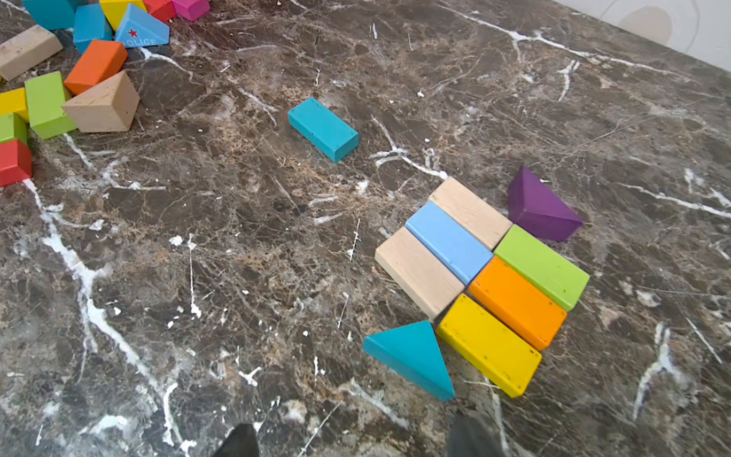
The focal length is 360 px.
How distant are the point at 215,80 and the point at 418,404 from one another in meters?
0.323

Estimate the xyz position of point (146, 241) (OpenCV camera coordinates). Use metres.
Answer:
(-0.164, 0.009, 0.262)

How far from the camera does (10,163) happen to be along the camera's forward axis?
27.1 centimetres

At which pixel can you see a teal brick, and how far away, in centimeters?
(323, 130), 30.7 centimeters

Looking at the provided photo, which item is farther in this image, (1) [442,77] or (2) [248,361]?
(1) [442,77]

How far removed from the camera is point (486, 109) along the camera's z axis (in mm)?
352

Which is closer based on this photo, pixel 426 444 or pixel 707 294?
pixel 426 444

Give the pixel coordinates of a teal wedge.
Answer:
[410,357]

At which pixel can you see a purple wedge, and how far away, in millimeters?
[539,209], 263 millimeters

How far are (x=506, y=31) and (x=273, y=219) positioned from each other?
0.338 meters

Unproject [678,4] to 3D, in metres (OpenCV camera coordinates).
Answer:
(0.359, -0.241, 0.426)

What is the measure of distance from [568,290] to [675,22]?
15.64 inches

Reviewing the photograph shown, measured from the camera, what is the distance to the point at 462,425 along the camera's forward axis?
91 mm

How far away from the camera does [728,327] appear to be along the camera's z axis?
25.7 cm

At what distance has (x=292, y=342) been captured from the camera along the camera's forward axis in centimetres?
23.4

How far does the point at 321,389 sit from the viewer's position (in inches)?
8.73

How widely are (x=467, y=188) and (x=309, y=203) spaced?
4.98 inches

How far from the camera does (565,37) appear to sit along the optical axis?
416mm

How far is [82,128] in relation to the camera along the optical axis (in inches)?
11.90

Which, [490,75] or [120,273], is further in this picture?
[490,75]
